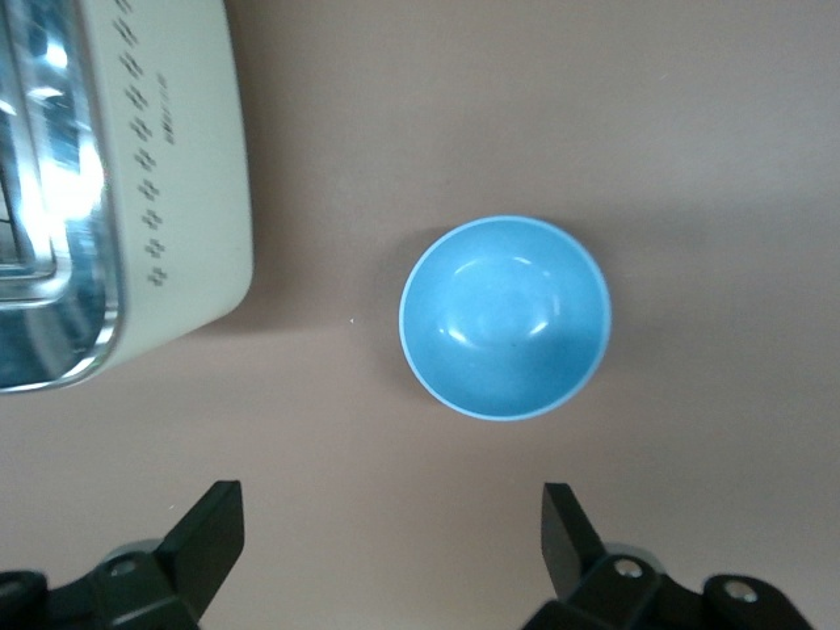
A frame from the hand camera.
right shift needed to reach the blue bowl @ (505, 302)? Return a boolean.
True
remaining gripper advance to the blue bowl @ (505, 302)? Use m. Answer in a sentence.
The approach-axis offset between the TCP and the blue bowl @ (505, 302) is 0.20 m.
